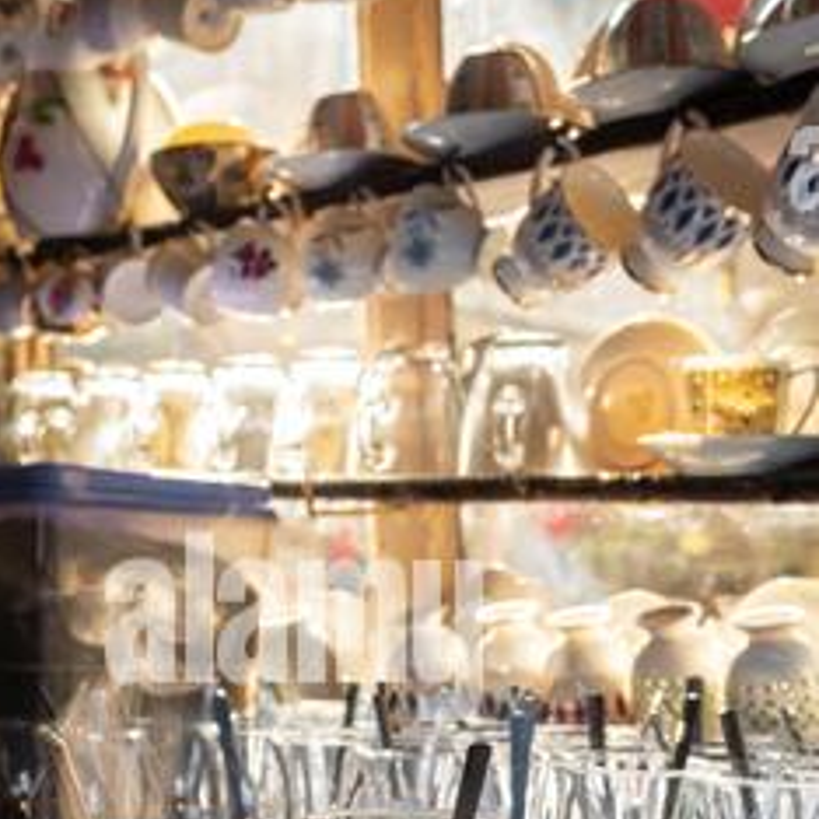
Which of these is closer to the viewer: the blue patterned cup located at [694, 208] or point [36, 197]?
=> The blue patterned cup located at [694, 208].
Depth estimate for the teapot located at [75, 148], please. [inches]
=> 64.7 in.
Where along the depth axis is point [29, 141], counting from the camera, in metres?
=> 1.654 m.
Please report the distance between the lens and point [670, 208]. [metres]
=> 1.288 m.
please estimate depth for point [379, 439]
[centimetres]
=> 152.6 cm.
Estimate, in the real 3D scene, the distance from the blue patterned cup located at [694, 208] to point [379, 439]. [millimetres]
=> 300 mm.
